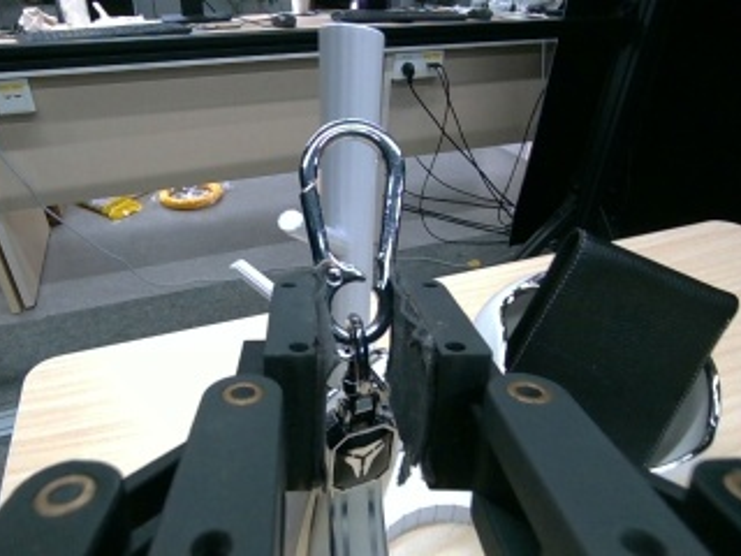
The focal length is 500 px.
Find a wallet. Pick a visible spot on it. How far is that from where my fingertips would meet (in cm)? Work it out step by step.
Where the fingertips would meet: at (357, 311), depth: about 11.4 cm
Wallet: at (621, 337), depth: about 26.8 cm
Ahead = object depth - fingertip depth = 26.8 - 11.4 = 15.4 cm
Right of the fingertips: about 15.5 cm
Down from the fingertips: about 2.4 cm
Distance = sqrt(ahead^2 + right^2 + down^2) = sqrt(15.4^2 + 15.5^2 + 2.4^2) = 22.0 cm
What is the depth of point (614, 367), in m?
0.270
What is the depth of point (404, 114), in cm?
161.1
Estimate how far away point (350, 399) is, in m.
0.097
